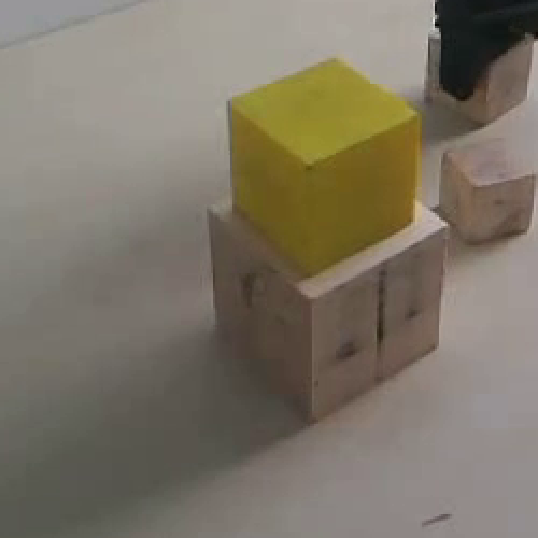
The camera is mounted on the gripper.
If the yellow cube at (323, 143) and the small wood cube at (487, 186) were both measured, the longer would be the yellow cube.
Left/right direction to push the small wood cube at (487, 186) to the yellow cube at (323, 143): left.
